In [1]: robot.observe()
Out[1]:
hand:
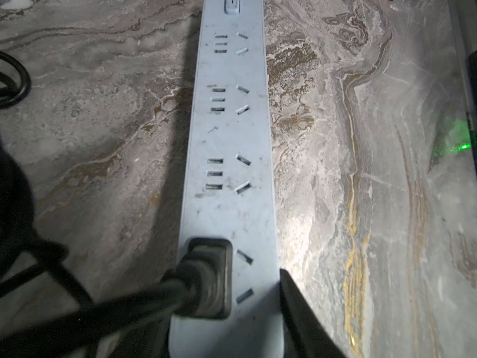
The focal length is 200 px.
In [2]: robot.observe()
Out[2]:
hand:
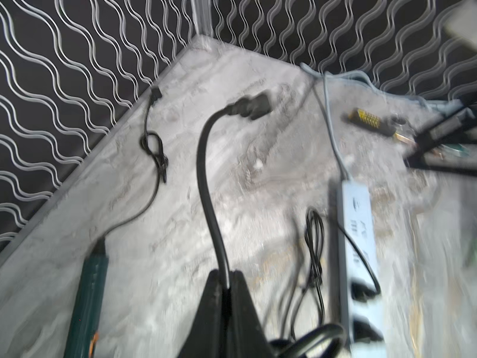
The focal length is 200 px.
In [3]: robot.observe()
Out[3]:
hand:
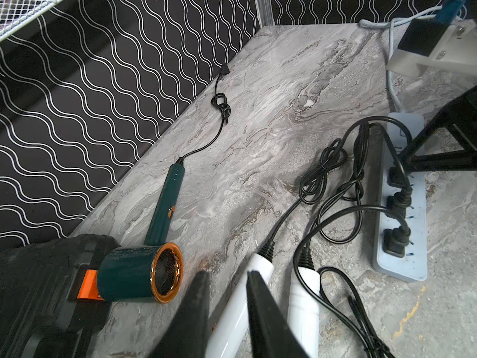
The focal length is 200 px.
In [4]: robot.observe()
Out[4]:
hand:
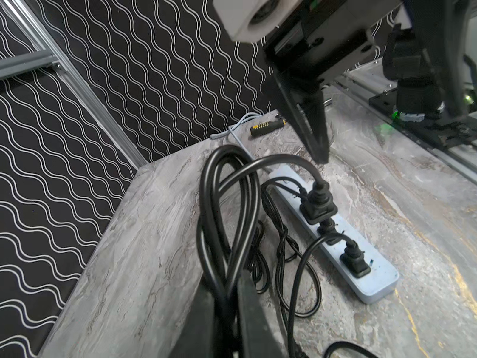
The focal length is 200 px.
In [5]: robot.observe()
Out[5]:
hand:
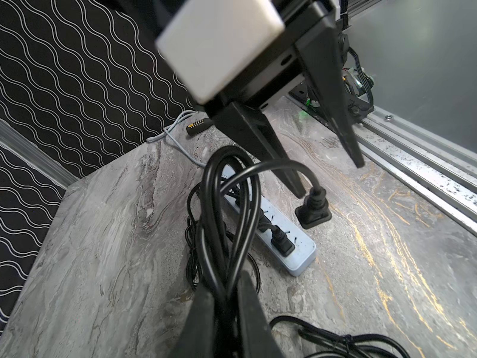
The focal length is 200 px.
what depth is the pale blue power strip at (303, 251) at 9.7 in
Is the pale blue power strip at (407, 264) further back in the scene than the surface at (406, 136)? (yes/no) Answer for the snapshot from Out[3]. no
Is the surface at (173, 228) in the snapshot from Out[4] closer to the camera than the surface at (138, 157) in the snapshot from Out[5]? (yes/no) yes
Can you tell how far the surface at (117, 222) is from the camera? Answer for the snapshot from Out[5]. 17.1 in
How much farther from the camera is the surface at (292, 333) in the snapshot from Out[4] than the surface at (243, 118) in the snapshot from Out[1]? 4.6 in
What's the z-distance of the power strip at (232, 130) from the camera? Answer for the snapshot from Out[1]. 4.3 in
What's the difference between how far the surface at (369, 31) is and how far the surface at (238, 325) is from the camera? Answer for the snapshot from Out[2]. 14.7 in
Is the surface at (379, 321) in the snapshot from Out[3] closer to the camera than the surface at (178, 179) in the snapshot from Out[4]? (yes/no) yes
